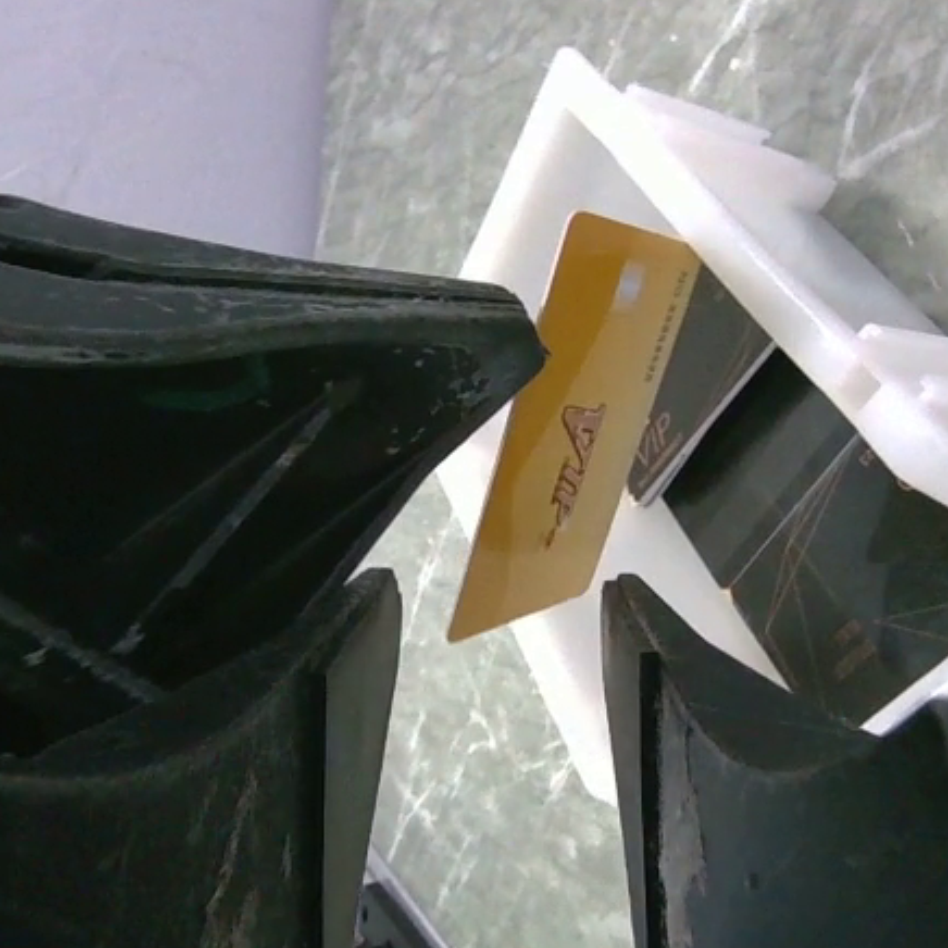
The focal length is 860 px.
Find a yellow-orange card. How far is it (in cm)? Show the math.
Location: (625, 277)
Opposite edges: (518, 615), (639, 229)
Size in the image = √((639 − 518)² + (615 − 229)²) = 405 px
True size ≈ 7.7 cm
Distance = focal length × true size / size in the image = 860 × 7.7 / 405 = 16.4 cm
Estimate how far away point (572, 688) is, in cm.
21.3
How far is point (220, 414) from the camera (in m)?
0.109
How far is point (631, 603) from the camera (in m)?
0.128
